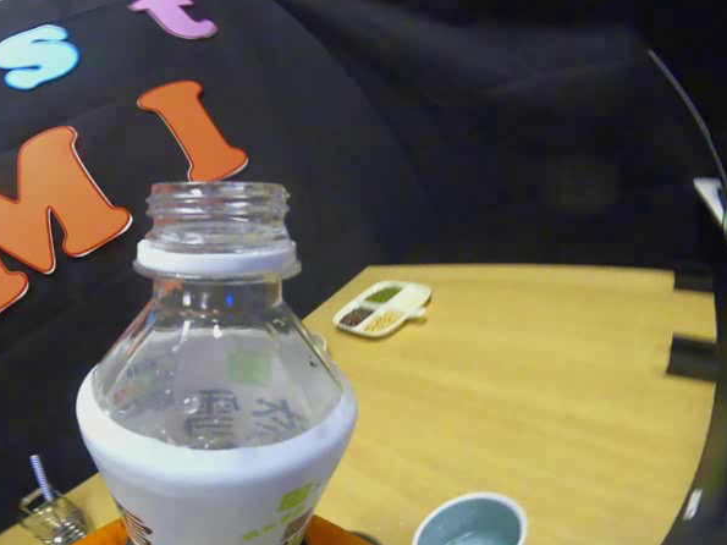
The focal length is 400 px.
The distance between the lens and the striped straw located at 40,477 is 14 in.
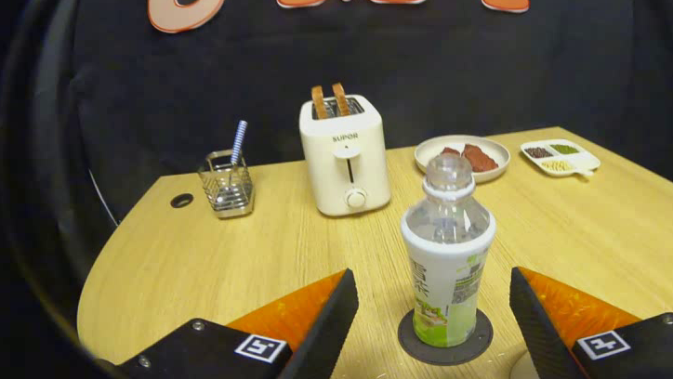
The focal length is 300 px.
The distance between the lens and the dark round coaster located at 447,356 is 9 in.
